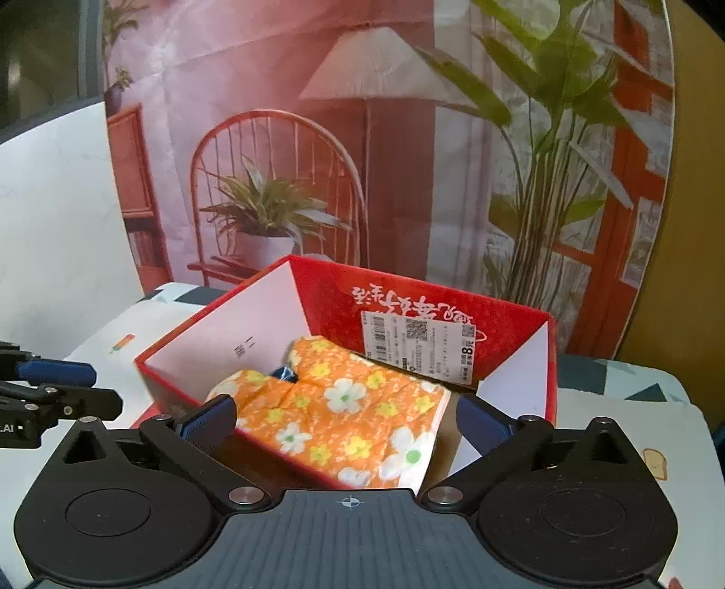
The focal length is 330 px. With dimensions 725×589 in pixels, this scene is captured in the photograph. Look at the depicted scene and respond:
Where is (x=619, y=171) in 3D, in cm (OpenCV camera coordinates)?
(40.9, -21.8, 34.8)

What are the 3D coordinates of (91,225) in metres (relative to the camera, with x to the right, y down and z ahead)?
(-0.864, -0.308, 0.878)

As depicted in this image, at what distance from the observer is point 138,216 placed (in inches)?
30.33

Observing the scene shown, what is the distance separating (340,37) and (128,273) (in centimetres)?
104.3

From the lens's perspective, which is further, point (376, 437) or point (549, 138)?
point (549, 138)

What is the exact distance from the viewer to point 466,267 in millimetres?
545

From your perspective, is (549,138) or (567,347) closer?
(549,138)

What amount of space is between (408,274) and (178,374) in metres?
0.436

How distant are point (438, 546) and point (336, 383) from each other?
26.8cm

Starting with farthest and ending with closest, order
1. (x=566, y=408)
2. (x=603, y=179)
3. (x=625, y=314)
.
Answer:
(x=625, y=314)
(x=603, y=179)
(x=566, y=408)

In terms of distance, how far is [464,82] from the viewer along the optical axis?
15.08 inches

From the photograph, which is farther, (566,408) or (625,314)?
(625,314)

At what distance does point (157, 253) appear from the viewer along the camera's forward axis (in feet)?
2.669

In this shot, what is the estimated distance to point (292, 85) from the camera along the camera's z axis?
47.3 cm

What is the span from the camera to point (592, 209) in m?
0.398

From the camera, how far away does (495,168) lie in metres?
0.440

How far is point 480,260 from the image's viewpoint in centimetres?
52.9

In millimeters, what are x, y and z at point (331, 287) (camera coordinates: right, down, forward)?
(-18, -33, 392)

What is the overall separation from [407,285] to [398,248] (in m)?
0.256

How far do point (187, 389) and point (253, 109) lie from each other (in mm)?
505

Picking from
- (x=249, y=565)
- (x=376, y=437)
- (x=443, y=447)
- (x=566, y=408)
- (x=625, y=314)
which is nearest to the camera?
(x=249, y=565)

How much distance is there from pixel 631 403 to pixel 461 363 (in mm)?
273

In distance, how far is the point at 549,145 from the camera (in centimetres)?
38.3
